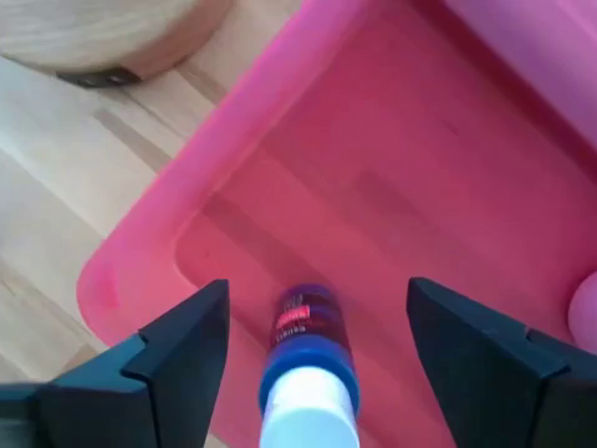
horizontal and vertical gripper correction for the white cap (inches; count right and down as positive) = -0.2, 1.2
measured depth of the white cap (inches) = 4.2
